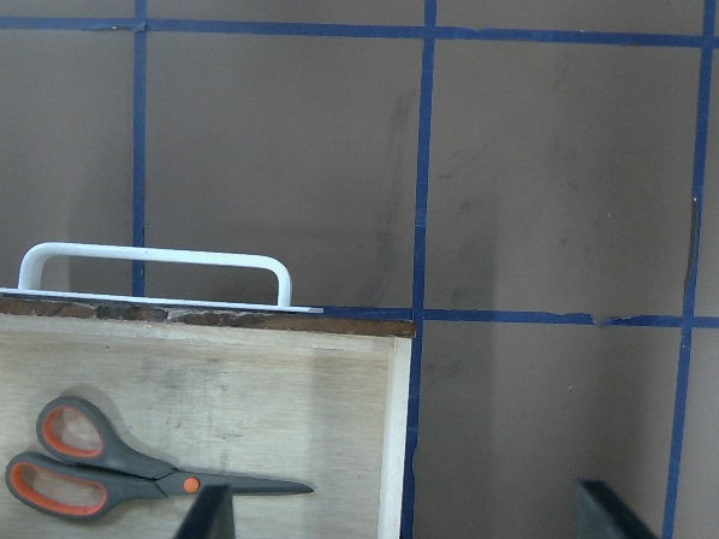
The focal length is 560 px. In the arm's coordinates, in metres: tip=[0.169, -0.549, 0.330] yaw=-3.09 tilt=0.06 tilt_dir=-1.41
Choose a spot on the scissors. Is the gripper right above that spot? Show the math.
Scissors: pixel (128, 471)
Going straight down, the gripper lands at: (378, 364)
Gap right in the image: about -0.168 m
Gap up in the image: about -0.065 m
Image right, in the arm's axes = (cos(yaw), sin(yaw)) = (cos(-3.09), sin(-3.09)) = (-0.999, -0.052)
Image up, in the arm's axes = (-sin(yaw), cos(yaw)) = (0.052, -0.999)
Move = gap right * image right + gap up * image up = -0.168 * (-0.999, -0.052) + (-0.065) * (0.052, -0.999) = (0.164, 0.074) m
Goal = tip + move = (0.169, -0.549) + (0.164, 0.074) = (0.333, -0.475) m
Distance to move = sqrt(0.164^2 + 0.074^2) = 0.180 m
Lined up (within 0.02 m)? 0.180 >= 0.02, so no
